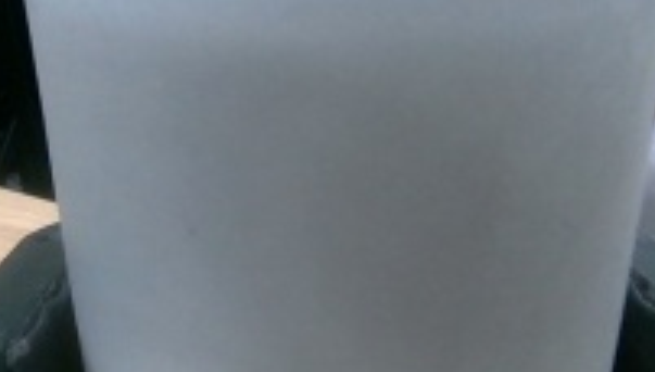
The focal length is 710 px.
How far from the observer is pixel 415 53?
0.04 m

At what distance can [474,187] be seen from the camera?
49 mm

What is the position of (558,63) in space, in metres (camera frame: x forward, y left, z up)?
(0.047, -0.015, 0.008)

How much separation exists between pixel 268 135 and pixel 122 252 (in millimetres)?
18

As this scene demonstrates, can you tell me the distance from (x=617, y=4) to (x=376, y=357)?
2.9cm

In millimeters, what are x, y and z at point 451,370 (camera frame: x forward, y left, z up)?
(55, -9, -14)

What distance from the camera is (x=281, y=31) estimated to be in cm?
4.3

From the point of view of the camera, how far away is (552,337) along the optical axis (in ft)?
0.19

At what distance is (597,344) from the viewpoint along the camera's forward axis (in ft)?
0.21

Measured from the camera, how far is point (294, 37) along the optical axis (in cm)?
4.3

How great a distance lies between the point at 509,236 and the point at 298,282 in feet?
0.05

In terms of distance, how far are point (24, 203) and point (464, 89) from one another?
0.48 m

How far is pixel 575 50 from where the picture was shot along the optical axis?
0.156ft

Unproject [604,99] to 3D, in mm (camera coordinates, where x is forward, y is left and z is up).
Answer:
(51, -19, 6)

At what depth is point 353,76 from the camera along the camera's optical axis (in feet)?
0.14

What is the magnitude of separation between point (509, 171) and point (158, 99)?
0.080 ft

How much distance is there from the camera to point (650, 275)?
0.08 meters
